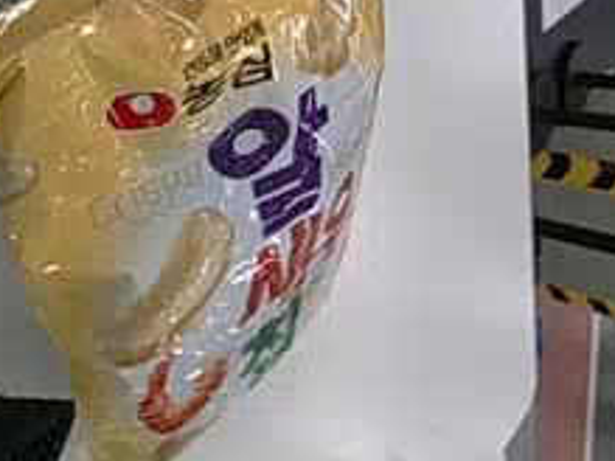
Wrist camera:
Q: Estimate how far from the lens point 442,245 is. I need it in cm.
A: About 51.7 centimetres
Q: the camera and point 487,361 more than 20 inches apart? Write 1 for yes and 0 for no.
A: 1
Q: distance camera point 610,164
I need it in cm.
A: About 229.0 centimetres
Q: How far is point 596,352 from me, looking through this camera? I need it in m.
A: About 4.084 metres
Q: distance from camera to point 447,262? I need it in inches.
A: About 21.0 inches
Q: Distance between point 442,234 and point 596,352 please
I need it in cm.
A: About 409.0 centimetres
